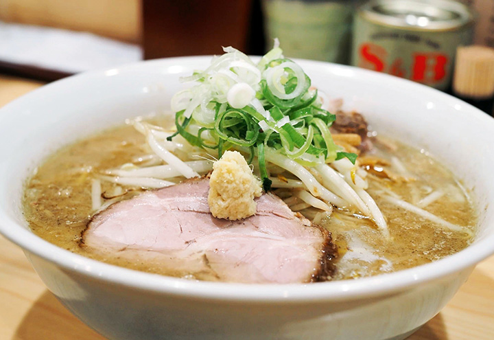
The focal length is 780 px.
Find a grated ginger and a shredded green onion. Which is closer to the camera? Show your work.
Grated ginger: pixel (232, 187), depth ≈ 28.2 cm
Shredded green onion: pixel (263, 113), depth ≈ 31.6 cm
Depths: 28.2 < 31.6
Closer to the camera: grated ginger
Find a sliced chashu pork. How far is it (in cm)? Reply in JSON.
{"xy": [213, 238], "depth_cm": 28.4}
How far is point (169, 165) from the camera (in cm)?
33.7
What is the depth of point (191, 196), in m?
0.31
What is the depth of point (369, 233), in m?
0.31
